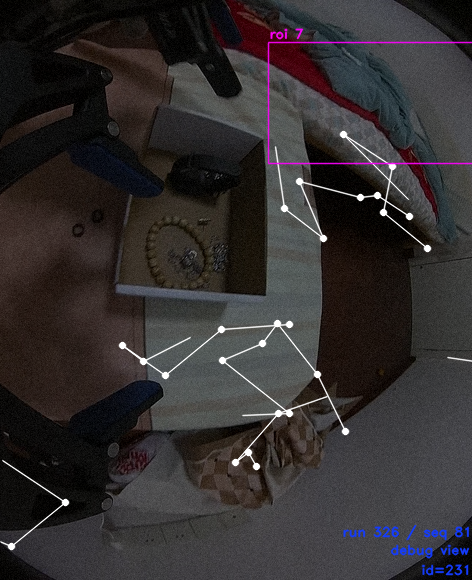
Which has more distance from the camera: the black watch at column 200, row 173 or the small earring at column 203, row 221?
the small earring
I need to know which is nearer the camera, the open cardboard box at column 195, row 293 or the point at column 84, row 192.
the open cardboard box at column 195, row 293
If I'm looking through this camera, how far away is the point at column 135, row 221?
20.7 cm
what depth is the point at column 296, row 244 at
29.5 cm
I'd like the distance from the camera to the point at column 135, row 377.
19.7 cm
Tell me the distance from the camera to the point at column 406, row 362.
146.8 cm
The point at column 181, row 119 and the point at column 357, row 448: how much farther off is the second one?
47.0 cm
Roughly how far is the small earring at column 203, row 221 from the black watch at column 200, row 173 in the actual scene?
5.6 cm
